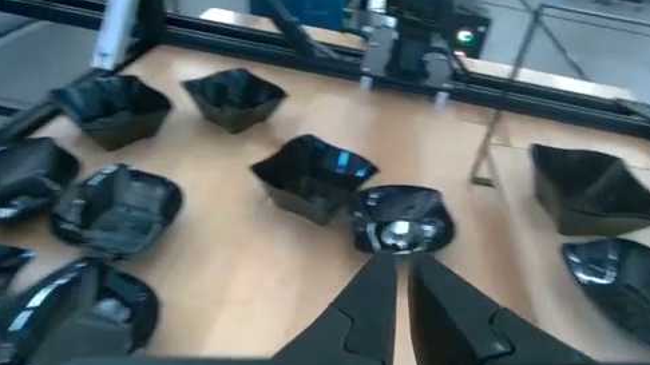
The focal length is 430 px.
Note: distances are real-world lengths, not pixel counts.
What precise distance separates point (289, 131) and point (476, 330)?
1.425 ft

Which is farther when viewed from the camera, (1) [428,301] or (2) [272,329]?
(2) [272,329]

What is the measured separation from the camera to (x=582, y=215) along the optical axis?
1.047 feet

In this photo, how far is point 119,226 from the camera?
326 mm

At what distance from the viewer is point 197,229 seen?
0.36 meters

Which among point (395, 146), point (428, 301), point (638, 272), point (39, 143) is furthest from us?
point (395, 146)

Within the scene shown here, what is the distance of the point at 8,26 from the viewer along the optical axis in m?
2.51

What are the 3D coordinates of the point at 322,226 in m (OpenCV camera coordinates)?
(-0.001, 0.038, 0.373)

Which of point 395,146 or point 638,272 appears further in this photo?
point 395,146

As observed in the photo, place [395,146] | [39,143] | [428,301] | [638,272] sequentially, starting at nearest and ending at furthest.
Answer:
[428,301] < [638,272] < [39,143] < [395,146]

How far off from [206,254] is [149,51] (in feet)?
1.25

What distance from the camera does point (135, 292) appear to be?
269mm

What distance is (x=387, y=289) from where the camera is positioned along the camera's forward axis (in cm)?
8.1

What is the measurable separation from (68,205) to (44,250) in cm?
3.4

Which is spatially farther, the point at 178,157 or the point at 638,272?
the point at 178,157

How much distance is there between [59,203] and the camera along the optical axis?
323 millimetres

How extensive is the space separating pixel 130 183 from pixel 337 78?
342 mm

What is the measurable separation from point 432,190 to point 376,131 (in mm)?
149

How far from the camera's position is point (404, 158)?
1.555 feet

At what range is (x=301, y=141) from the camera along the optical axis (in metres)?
0.41

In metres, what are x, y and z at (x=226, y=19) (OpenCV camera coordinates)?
(-0.152, -0.255, 0.710)

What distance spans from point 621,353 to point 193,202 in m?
0.33

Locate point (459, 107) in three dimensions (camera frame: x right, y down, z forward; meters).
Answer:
(0.184, -0.102, 0.589)
